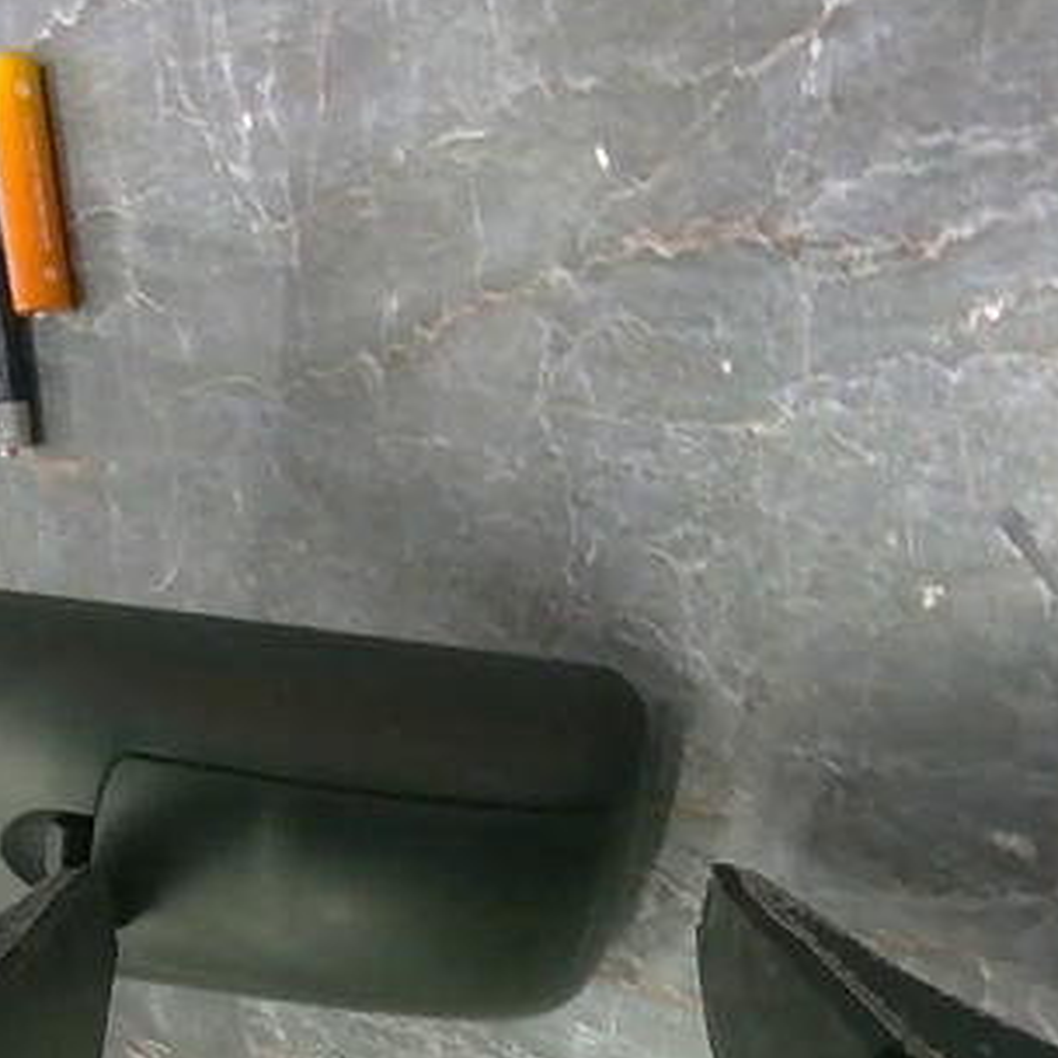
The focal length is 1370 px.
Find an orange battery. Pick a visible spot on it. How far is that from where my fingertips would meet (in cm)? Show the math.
Where the fingertips would meet: pixel (401, 903), depth ≈ 14.9 cm
Orange battery: pixel (15, 92), depth ≈ 23.1 cm
Forward = object depth - fingertip depth = 23.1 - 14.9 = 8.2 cm
Right of the fingertips ≈ -6.7 cm
Down from the fingertips ≈ -12.9 cm
Distance = sqrt(forward^2 + right^2 + down^2) = sqrt(8.2^2 + (-6.7)^2 + (-12.9)^2) = 16.7 cm
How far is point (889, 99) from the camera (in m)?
0.129
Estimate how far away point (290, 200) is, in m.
0.195
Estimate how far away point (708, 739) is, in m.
0.160
